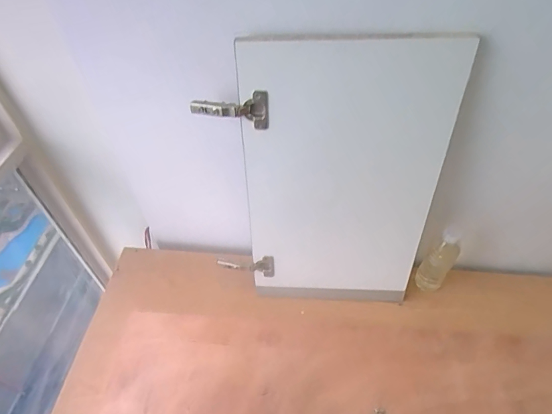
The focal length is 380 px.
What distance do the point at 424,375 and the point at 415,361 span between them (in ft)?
0.092

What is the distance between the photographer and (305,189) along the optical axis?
0.720 meters

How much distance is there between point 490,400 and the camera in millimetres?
704

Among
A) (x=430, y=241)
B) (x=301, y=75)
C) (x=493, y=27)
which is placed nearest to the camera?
(x=301, y=75)

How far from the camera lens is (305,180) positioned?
70.7 cm

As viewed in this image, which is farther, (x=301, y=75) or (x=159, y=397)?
(x=159, y=397)

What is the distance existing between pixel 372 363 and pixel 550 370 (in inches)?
13.09

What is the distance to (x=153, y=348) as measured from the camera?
789 mm

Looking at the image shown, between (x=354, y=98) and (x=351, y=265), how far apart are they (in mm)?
354

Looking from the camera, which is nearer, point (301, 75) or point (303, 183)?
point (301, 75)

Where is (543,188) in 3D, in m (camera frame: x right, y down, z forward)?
(0.550, -0.038, 0.793)

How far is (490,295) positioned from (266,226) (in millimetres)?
507

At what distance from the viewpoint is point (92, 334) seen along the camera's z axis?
81.2 centimetres

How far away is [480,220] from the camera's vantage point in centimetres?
82.9

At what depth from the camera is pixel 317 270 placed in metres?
0.810

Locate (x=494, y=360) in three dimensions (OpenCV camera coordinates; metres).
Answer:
(0.421, 0.296, 0.744)

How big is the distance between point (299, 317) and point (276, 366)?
11.0 cm

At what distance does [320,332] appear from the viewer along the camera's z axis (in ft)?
2.607

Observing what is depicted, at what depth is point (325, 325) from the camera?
2.628ft

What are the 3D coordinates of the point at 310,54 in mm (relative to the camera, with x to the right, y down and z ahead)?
(48, -212, 529)

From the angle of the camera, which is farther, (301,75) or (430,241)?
(430,241)

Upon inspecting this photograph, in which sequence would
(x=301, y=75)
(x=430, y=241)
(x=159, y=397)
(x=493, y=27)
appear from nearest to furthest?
(x=301, y=75), (x=493, y=27), (x=159, y=397), (x=430, y=241)

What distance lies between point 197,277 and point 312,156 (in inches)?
15.91
